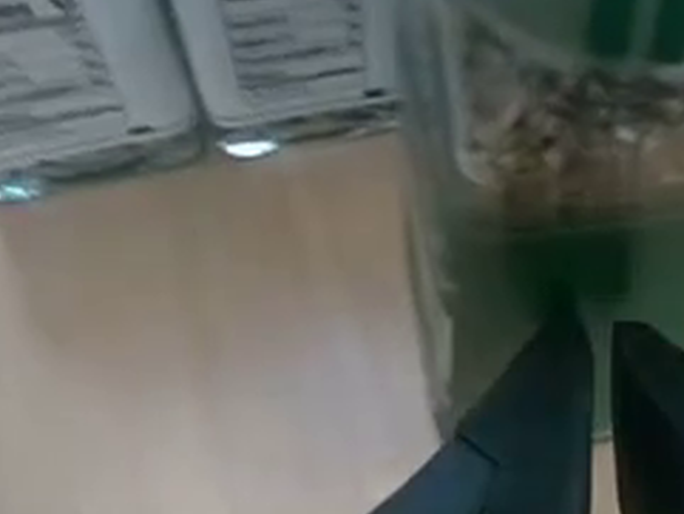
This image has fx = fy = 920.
[request] Has the point at 546,450 got more than 40 millimetres of space between it and the camera? True or false?
[reply] true
[request] Has the point at 509,61 got more than 41 millimetres of space between it and the camera? True or false?
[reply] true
[request] Has the point at 171,259 got more than 400 millimetres of space between it and the camera? True or false?
[reply] false
[request] Has the point at 234,248 got more than 120 millimetres of space between it and the camera? True or false?
[reply] true
[request] Has the point at 398,234 got more than 400 millimetres of space between it and the camera? True or false?
[reply] false
